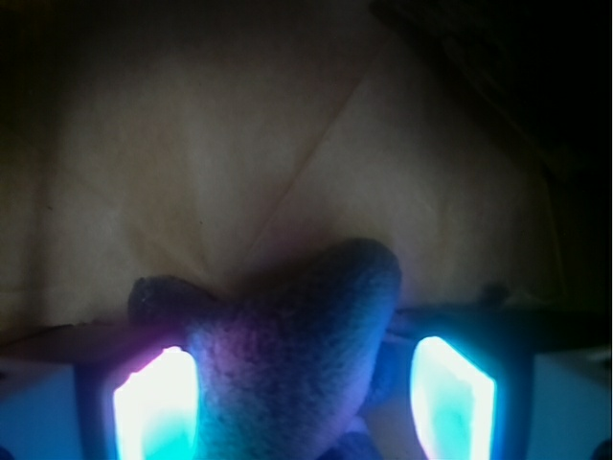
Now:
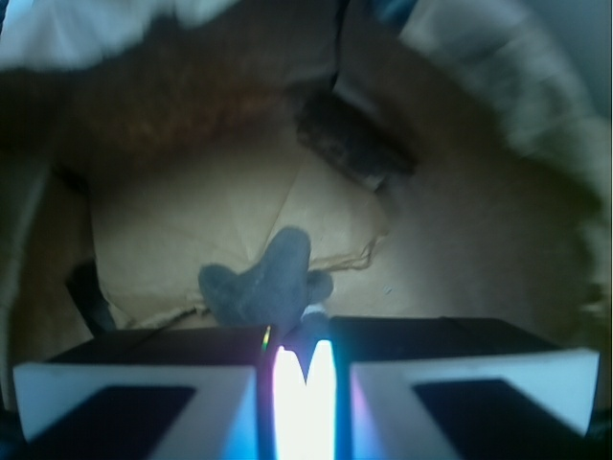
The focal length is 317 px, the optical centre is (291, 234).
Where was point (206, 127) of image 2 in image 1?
out of view
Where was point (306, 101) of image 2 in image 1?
out of view
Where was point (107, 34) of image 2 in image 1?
out of view
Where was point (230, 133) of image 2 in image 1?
out of view
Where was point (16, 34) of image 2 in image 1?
out of view
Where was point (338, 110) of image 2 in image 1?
out of view
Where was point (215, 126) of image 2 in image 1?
out of view
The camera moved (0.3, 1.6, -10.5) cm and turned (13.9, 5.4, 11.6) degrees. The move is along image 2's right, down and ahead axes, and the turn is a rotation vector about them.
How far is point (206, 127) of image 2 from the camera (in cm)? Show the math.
Match in image 1: out of view, so can't triangulate
Estimated depth ≈ 17.2 cm
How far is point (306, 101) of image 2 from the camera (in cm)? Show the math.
Match in image 1: out of view, so can't triangulate
Estimated depth ≈ 16.7 cm
